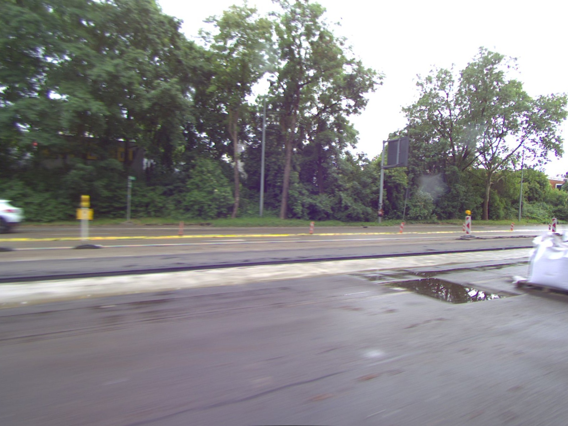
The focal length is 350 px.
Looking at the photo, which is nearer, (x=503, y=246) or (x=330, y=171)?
(x=503, y=246)

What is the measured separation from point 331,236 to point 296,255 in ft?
22.8

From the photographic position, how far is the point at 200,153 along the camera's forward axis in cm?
2840

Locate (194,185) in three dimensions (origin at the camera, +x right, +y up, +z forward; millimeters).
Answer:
(-6317, 1854, 24728)

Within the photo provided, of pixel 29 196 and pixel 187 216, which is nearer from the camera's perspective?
pixel 29 196

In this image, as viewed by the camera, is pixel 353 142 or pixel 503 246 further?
pixel 353 142

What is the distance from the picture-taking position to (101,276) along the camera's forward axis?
23.8 ft

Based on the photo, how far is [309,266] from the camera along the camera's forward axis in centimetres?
923

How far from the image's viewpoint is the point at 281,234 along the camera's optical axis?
17.5 m

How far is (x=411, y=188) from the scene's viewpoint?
36752 millimetres

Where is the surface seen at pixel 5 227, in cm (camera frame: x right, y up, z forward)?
(-1305, -67, 1677)

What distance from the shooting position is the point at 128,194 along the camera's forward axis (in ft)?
72.8

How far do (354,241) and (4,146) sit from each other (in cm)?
2283

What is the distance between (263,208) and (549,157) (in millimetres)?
34835

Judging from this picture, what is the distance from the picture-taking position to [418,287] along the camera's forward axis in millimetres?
37596

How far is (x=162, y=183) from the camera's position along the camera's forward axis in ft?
81.9

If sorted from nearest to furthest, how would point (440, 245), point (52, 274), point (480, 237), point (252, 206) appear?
point (52, 274)
point (440, 245)
point (480, 237)
point (252, 206)

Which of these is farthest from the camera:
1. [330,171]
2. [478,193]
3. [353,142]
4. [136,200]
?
[478,193]

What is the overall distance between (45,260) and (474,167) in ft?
150

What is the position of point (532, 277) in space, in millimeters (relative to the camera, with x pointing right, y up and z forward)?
(5206, -1306, 7172)

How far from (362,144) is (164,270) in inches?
1103

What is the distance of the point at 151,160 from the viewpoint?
93.4ft

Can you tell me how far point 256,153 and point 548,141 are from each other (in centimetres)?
3165
